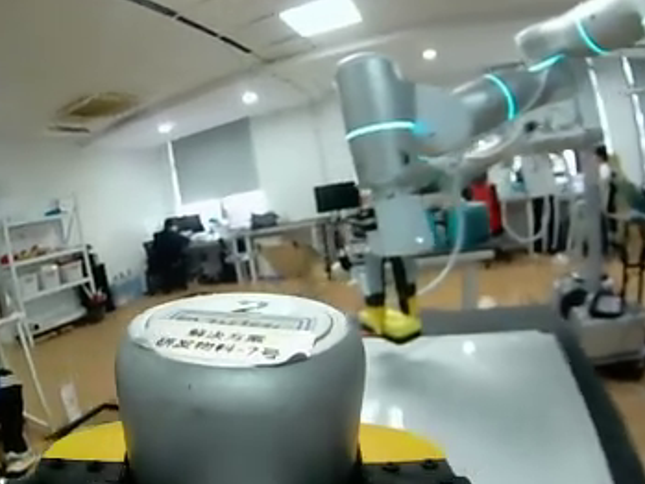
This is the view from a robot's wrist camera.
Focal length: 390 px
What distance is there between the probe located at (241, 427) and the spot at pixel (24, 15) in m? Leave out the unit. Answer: 2.95
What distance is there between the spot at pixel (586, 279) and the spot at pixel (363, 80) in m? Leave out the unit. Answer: 2.14
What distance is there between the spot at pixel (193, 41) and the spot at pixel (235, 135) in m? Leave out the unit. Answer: 2.58
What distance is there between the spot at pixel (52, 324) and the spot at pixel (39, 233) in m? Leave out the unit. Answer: 1.21
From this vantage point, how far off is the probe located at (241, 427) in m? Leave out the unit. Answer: 0.06
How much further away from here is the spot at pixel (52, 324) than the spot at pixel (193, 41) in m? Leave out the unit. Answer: 0.88
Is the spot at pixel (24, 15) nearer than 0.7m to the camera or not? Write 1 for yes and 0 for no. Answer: 0
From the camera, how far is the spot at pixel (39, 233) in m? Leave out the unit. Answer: 4.07
